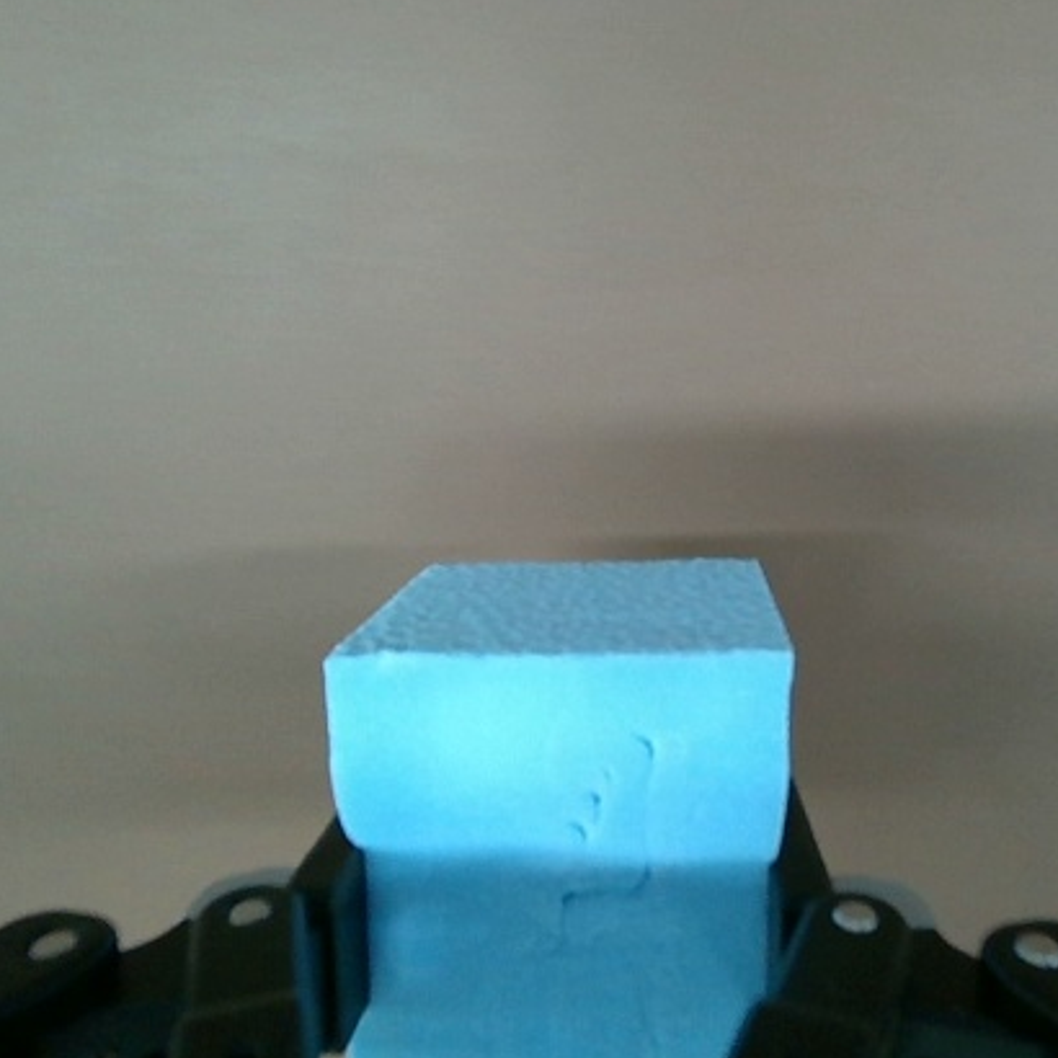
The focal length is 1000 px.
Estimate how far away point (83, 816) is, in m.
0.272
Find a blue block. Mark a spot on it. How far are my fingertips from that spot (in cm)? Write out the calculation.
Where the fingertips would meet: at (585, 821), depth ≈ 16.4 cm
Blue block: at (561, 731), depth ≈ 12.0 cm
Forward = object depth − fingertip depth = 12.0 − 16.4 = -4.4 cm
Right of the fingertips ≈ 0.0 cm
Down from the fingertips ≈ -2.7 cm
Distance = √(forward² + right² + down²) = √((-4.4)² + 0.0² + (-2.7)²) = 5.2 cm
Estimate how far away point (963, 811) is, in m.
0.280
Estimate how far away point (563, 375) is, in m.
0.259
